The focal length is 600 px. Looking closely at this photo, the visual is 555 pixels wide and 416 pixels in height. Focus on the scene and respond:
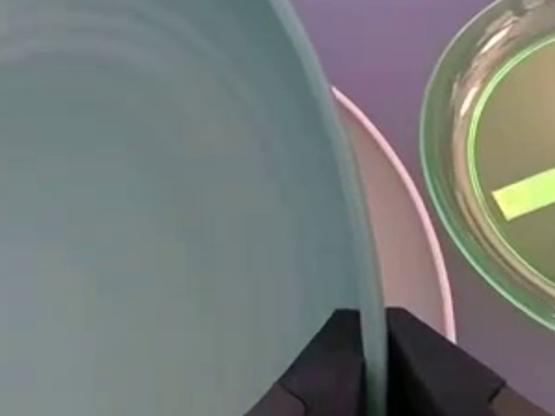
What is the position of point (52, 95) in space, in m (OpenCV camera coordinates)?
(-0.060, -0.030, 0.165)

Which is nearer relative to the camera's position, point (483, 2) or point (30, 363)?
point (30, 363)

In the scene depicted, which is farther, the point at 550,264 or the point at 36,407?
the point at 550,264

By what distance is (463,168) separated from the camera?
0.693ft

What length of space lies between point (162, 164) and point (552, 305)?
0.128 m

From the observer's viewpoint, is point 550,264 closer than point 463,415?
No

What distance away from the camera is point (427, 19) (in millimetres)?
243

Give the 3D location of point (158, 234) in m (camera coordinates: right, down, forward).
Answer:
(-0.029, 0.007, 0.149)

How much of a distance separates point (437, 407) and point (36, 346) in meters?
0.123

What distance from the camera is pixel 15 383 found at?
0.524 ft

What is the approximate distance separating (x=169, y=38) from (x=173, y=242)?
0.049 meters

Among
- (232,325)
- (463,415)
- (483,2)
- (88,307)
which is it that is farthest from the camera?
(483,2)

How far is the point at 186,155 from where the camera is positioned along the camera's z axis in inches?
5.70

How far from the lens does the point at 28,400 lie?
0.516ft

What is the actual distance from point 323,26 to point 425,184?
8.4 centimetres

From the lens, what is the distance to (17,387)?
0.159m

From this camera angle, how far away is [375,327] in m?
0.087

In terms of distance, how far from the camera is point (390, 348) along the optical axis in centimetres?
8.8

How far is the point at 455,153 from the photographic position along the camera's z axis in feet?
0.701

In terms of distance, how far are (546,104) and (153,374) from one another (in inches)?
6.57

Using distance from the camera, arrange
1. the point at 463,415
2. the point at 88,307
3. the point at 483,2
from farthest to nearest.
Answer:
the point at 483,2, the point at 88,307, the point at 463,415

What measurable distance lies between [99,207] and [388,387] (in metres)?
0.097

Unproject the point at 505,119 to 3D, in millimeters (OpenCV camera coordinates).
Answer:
(84, -32, 217)
